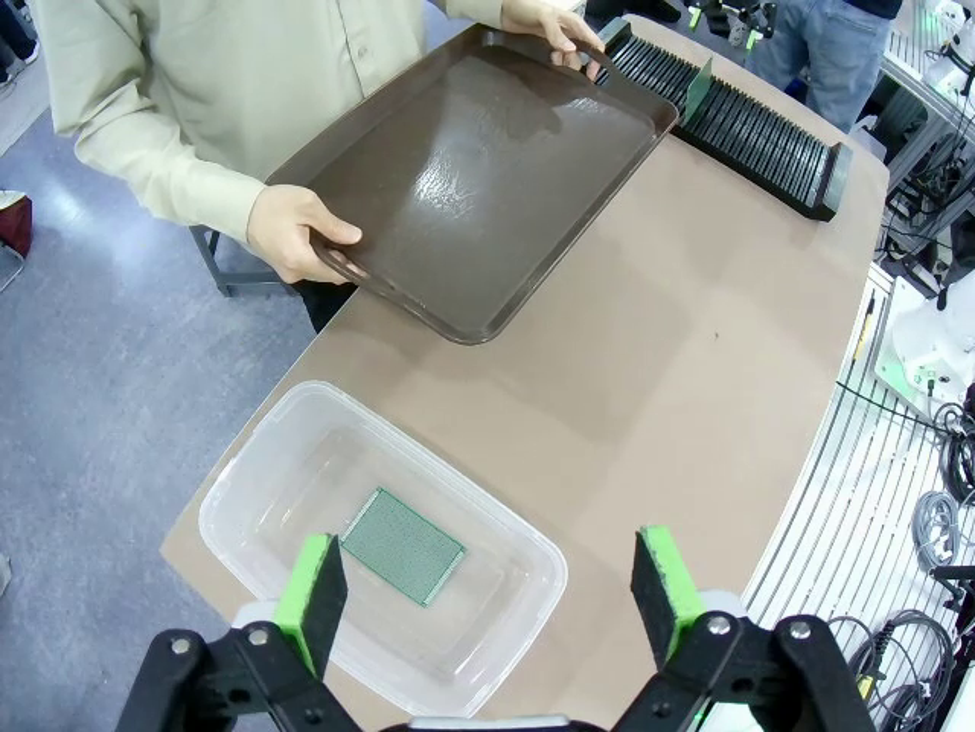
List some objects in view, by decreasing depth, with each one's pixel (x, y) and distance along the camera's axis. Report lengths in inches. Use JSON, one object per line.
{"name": "coiled gray cable", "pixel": [936, 532], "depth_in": 27.8}
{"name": "clear plastic container", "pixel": [317, 458], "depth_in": 23.5}

